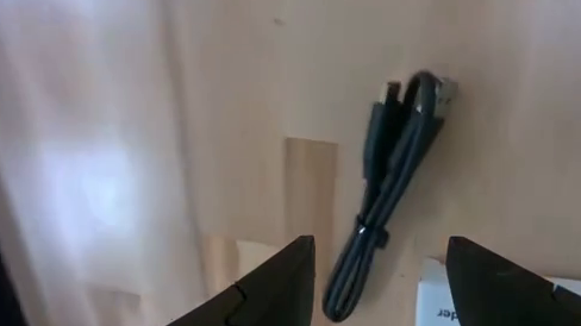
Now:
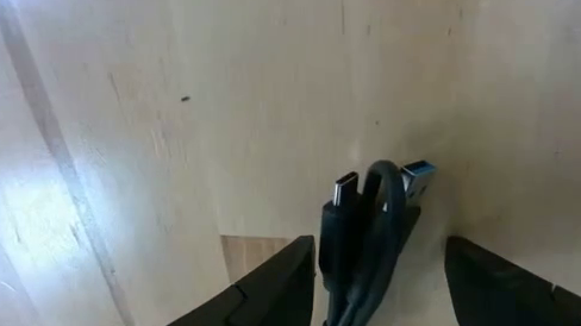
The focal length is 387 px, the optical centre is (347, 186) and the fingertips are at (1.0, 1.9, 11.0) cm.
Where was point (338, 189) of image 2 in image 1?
[385, 90]
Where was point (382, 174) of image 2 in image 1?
[421, 80]
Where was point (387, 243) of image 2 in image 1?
[418, 138]
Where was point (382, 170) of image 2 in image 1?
[421, 77]
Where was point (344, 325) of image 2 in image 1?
[374, 213]
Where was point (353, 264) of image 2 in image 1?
[389, 154]
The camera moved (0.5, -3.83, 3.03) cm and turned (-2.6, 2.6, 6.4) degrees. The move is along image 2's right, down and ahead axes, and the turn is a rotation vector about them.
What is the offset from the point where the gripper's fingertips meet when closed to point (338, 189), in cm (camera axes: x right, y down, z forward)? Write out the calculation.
Match in image 1: (385, 90)
Lens distortion: small
Without the rotation = (385, 90) rotated by (2.6, -2.6, -6.4) degrees = (356, 69)
Disparity in y = 69 − 189 = -120 px
Pixels from centre = 69 − 186 = -117 px
Depth = (focal length × move down − pixels from centre × move ahead) / disparity = (387 × (-3.83) − (-117) × 3.03) / (-120) = (-1482.21 − (-354.51)) / (-120) = -1127.7 / (-120) = 9.4 cm
Right of the camera = (x − centre x) × depth / focal length = (338 − 347) × 9.4 / 387 = -0.2 cm
Down from the camera = (y − centre y) × depth / focal length = (189 − 186) × 9.4 / 387 = 0.1 cm
Offset = (right, down, depth) − fingertips = (-0.2, 0.1, 9.4) − (1.0, 1.9, 11.0) = (-1.2, -1.8, -1.6) cm
Would closing now pinch that exact spot? no
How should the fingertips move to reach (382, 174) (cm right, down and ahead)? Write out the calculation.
Match in image 1: (421, 80)
Lens distortion: small
Without the rotation = (421, 80) rotated by (2.6, -2.6, -6.4) degrees = (391, 55)
Disparity in y = 55 − 174 = -119 px
Pixels from centre = 55 − 186 = -131 px
Depth = (focal length × move down − pixels from centre × move ahead) / disparity = (387 × (-3.83) − (-131) × 3.03) / (-119) = (-1482.21 − (-396.93)) / (-119) = -1085.28 / (-119) = 9.1 cm
Right of the camera = (x − centre x) × depth / focal length = (382 − 347) × 9.1 / 387 = 0.8 cm
Down from the camera = (y − centre y) × depth / focal length = (174 − 186) × 9.1 / 387 = -0.3 cm
Offset = (right, down, depth) − fingertips = (0.8, -0.3, 9.1) − (1.0, 1.9, 11.0) = (-0.2, -2.2, -1.9) cm
Would closing now pinch that exact spot? no
